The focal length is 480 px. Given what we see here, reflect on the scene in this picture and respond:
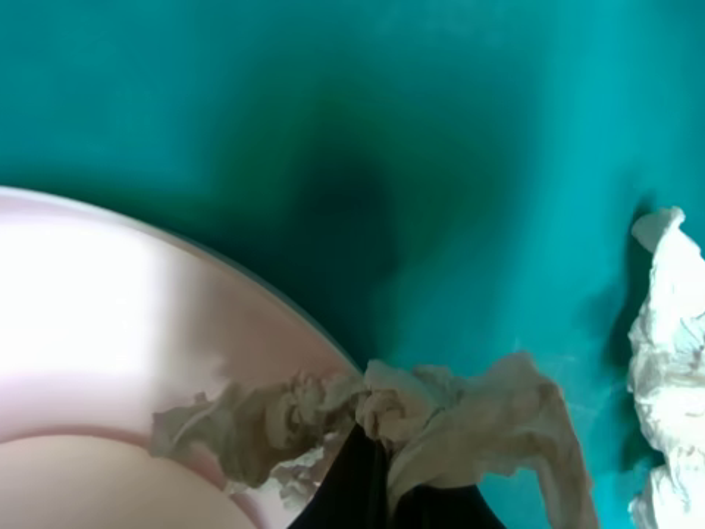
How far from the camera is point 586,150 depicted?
9.5cm

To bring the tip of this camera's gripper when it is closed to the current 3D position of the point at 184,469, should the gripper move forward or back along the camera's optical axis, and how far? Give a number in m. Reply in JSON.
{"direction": "forward", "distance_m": 0.029}

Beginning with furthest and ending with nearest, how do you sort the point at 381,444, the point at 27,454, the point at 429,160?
the point at 27,454
the point at 429,160
the point at 381,444

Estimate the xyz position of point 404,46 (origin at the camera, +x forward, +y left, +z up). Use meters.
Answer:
(0.095, -0.011, 0.044)

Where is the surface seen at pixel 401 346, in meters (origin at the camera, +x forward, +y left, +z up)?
(0.115, -0.012, -0.020)

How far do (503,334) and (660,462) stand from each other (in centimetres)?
5.5

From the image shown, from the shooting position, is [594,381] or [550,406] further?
[594,381]

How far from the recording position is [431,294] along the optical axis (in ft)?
0.361

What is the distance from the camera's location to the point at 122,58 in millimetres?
103

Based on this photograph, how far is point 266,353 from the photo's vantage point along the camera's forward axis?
0.361 feet

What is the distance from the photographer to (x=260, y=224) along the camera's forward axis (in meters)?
0.111

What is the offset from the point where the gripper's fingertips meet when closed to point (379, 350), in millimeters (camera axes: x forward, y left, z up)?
(22, 2, 13)

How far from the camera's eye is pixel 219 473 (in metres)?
0.120

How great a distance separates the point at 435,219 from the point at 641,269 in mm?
48

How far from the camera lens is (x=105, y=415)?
125 mm

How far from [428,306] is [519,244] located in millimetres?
25

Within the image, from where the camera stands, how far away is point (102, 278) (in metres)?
0.113

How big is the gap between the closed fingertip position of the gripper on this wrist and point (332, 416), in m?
0.014

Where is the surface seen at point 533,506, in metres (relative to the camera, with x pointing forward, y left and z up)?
(0.124, -0.049, -0.066)

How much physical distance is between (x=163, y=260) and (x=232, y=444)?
0.144 ft

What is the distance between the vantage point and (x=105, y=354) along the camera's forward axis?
12.0cm

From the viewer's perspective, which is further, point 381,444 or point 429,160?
point 429,160

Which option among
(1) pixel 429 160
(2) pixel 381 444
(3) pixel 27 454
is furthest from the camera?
(3) pixel 27 454

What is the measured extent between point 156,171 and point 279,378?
0.054m

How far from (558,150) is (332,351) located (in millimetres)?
64

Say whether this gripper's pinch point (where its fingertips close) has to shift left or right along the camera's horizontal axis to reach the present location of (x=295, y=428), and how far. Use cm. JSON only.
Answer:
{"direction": "left", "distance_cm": 2.1}
